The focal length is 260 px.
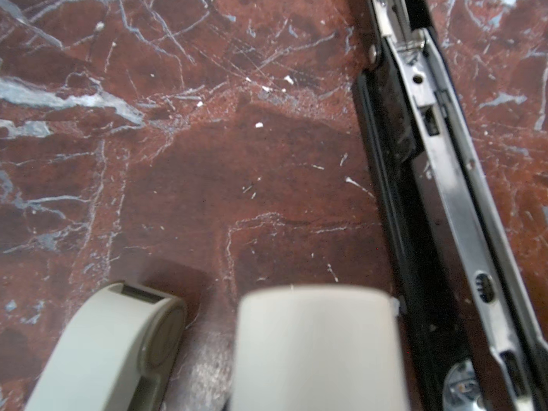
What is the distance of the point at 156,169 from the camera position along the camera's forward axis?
13.0 cm

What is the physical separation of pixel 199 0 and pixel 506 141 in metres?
0.164

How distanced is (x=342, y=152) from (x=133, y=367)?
0.109 metres

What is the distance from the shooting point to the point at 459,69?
0.117 metres

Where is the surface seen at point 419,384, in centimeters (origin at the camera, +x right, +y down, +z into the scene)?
(5.7, 6.5, 9.5)

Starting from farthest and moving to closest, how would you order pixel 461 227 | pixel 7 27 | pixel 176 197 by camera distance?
pixel 7 27 > pixel 176 197 > pixel 461 227

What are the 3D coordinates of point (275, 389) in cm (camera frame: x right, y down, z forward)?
(0.1, 3.8, 5.8)

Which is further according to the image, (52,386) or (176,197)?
(176,197)

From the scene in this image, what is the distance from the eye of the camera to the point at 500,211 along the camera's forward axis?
0.104 m

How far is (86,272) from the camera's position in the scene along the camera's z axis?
4.95 inches

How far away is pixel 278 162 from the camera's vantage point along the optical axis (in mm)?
122

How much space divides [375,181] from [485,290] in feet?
0.179

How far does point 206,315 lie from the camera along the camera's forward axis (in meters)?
0.115

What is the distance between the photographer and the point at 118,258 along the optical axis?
125 mm

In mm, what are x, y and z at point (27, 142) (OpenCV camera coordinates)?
(-117, -28, 141)

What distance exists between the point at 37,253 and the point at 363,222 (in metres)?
0.147

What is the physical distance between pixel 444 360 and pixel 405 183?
2.49 inches

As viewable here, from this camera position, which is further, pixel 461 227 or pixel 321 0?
pixel 321 0

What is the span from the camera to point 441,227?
3.24 inches

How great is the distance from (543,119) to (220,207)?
0.153 metres

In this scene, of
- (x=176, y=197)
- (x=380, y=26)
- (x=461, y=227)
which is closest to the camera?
(x=461, y=227)

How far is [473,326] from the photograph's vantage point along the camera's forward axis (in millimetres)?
75

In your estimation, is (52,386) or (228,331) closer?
(52,386)
